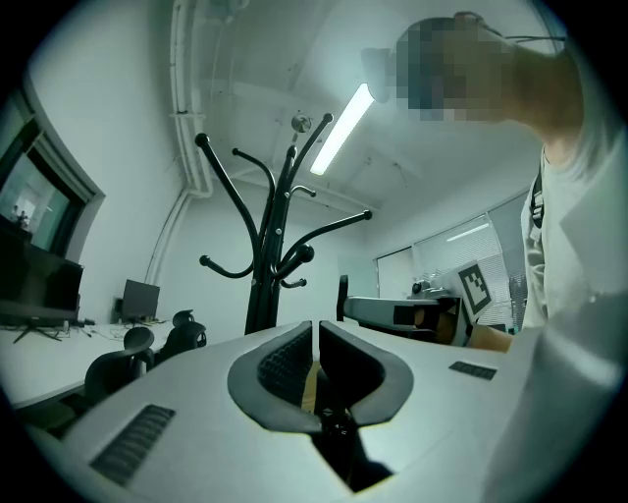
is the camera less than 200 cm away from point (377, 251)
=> No
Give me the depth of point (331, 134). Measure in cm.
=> 133.0 cm
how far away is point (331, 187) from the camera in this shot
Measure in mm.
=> 3040 mm
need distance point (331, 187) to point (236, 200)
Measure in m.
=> 3.134 m
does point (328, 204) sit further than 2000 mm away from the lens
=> Yes
